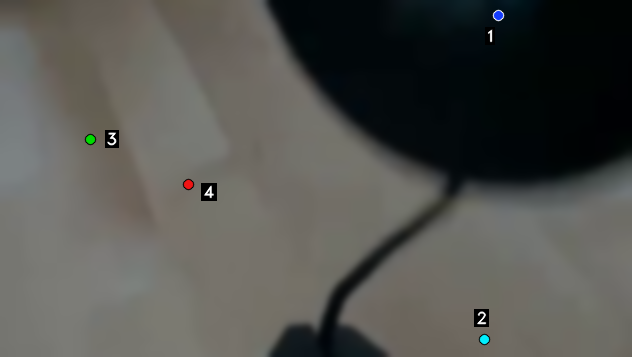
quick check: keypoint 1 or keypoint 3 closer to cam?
Keypoint 1 sits closer.
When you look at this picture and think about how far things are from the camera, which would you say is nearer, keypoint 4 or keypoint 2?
Keypoint 2.
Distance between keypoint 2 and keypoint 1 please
Close to 0.155 meters.
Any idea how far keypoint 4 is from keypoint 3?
approx 0.066 meters
